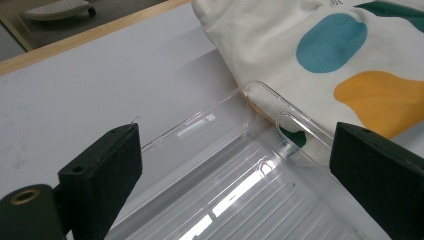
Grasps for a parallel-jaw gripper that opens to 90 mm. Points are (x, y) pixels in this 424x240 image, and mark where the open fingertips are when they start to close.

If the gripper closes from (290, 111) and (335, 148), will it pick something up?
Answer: No

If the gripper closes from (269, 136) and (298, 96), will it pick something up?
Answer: Yes

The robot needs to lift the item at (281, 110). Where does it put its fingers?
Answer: [[274, 129], [294, 102]]

